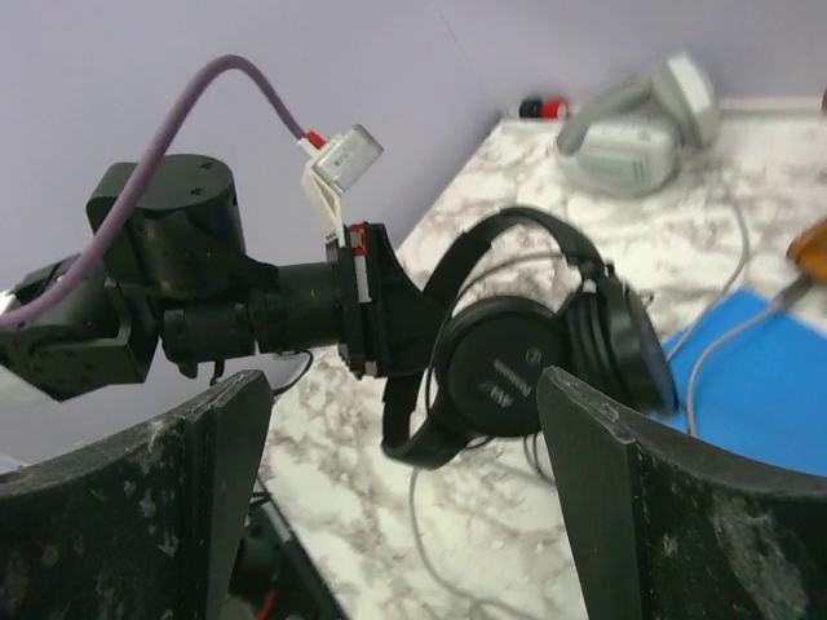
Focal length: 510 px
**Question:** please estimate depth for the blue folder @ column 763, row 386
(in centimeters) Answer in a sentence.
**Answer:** The range from the camera to the blue folder @ column 763, row 386 is 40.4 cm.

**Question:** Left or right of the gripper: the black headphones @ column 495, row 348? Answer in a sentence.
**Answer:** From the hand's current position, the black headphones @ column 495, row 348 are to the right.

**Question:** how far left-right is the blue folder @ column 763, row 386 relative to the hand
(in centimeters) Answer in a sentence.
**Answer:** The left-right offset of the blue folder @ column 763, row 386 with respect to the end effector is 28.6 cm right.

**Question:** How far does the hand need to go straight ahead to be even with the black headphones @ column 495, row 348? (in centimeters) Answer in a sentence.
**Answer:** Looking down the gripper's axis, the fingertips are behind the black headphones @ column 495, row 348 by 5.5 cm.

